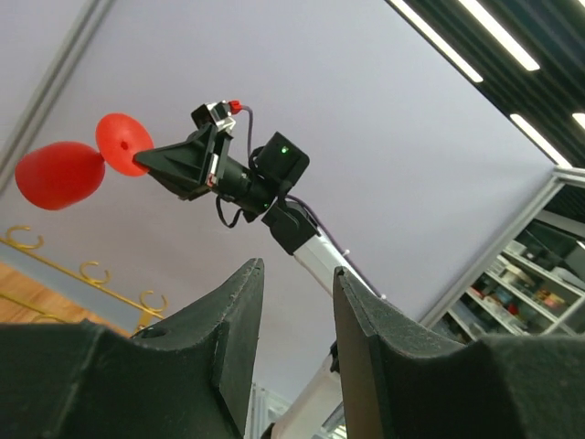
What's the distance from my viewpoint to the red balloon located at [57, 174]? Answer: about 420 millimetres
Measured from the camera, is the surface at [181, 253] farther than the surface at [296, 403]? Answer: yes
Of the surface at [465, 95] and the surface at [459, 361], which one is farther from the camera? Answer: the surface at [465, 95]
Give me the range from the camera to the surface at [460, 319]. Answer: about 4581 millimetres
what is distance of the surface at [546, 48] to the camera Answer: about 2387 millimetres
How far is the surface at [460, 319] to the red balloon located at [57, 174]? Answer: about 4969 millimetres
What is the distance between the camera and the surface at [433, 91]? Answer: about 794 millimetres
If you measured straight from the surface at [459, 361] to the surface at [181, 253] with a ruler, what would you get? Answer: about 871 millimetres
